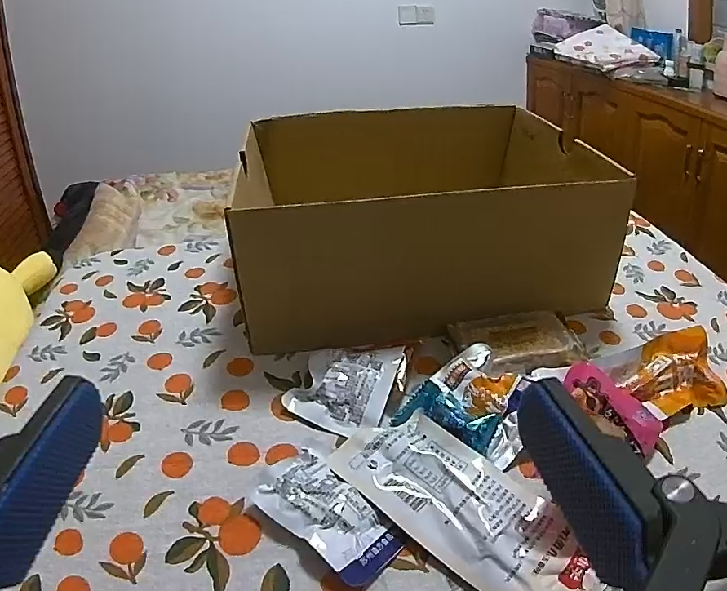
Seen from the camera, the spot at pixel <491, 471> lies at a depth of 26.6 centimetres.
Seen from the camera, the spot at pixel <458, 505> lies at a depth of 24.4 centimetres.
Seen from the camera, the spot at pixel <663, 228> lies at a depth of 157.1 centimetres.
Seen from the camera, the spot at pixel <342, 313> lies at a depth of 35.9 centimetres.
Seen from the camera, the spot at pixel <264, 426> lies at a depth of 31.5 centimetres.
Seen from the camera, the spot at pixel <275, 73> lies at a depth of 199.7 centimetres.
